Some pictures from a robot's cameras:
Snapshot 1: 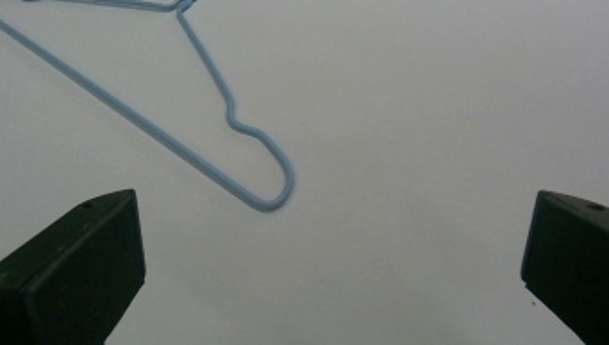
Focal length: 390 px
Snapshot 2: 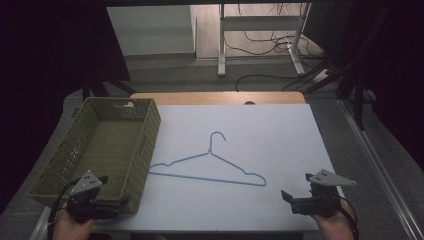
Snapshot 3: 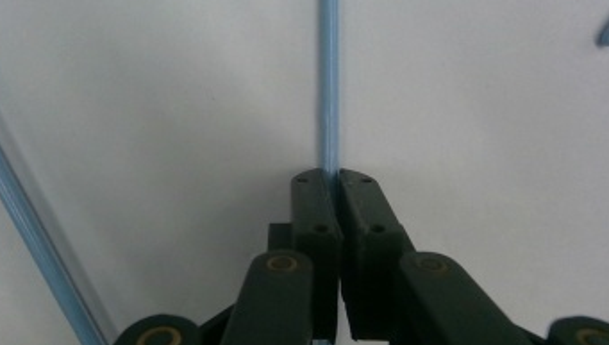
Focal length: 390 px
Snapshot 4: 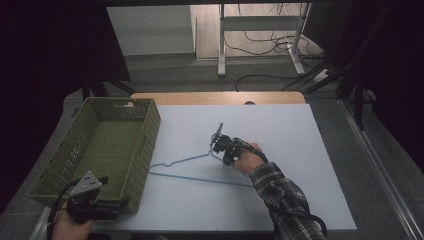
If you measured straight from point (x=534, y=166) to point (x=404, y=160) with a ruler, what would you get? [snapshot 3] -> 3.8 centimeters
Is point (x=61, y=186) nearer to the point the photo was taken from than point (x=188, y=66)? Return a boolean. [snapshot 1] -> true
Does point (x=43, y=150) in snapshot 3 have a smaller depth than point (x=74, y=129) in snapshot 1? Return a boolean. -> true
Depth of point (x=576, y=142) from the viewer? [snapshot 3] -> 11.1 centimeters
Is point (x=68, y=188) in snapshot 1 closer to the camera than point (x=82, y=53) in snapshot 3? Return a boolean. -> false
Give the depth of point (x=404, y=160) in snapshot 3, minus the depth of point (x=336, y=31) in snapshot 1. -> -19.9 centimeters
